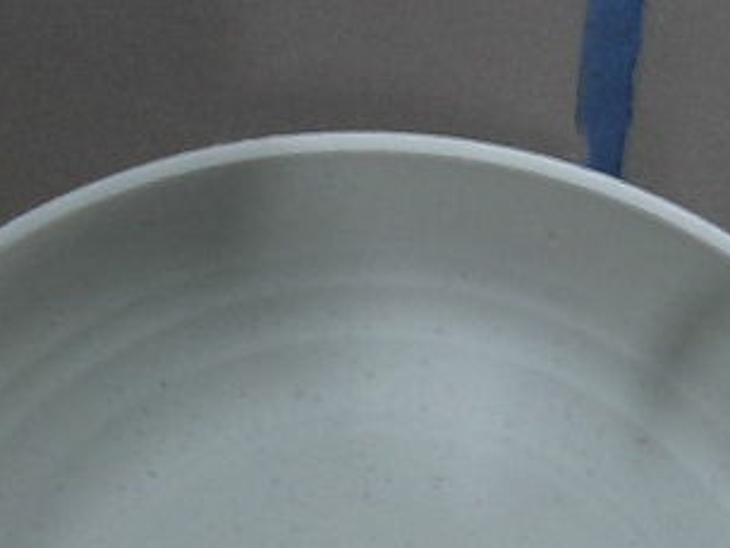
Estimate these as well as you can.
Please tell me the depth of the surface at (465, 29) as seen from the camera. Its depth is about 7.8in.
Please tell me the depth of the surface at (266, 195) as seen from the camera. Its depth is about 6.8in.
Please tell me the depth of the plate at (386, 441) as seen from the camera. Its depth is about 7.3in.
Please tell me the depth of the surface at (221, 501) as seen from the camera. Its depth is about 7.3in.
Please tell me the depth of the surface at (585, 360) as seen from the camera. Its depth is about 7.2in.
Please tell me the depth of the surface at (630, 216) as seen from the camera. Its depth is about 6.6in.
